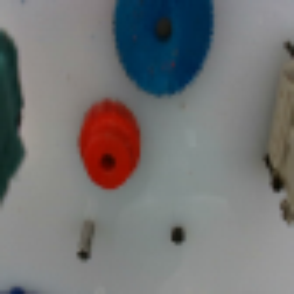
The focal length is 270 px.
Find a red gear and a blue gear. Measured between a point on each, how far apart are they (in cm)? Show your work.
Red gear: at (110, 145), depth ≈ 21.5 cm
Blue gear: at (162, 40), depth ≈ 19.9 cm
Offset across the image ≈ 9.2 cm
Depth offset = 21.5 − 19.9 = 1.6 cm
Total distance = √(offset across the image² + depth offset²) = √(9.2² + 1.6²) = 9.3 cm
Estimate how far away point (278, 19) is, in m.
0.21
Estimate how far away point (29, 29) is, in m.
0.23
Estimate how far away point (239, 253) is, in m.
0.29
